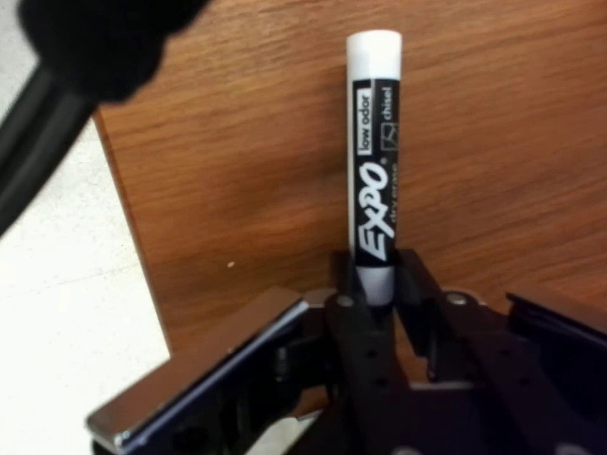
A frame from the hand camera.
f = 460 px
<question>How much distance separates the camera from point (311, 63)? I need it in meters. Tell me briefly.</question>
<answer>From the viewpoint of this photo, point (311, 63) is 0.178 m away.</answer>
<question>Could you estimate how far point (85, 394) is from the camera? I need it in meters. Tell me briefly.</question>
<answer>Point (85, 394) appears at a camera distance of 0.942 m.</answer>
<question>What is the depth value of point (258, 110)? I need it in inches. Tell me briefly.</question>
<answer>Looking through the camera, point (258, 110) is about 7.1 in away.</answer>
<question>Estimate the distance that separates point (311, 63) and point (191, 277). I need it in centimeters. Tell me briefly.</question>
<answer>The 3D distance between point (311, 63) and point (191, 277) comes to 9.8 cm.</answer>
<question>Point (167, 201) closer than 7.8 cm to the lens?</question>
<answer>no</answer>
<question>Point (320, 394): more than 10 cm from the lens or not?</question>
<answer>yes</answer>
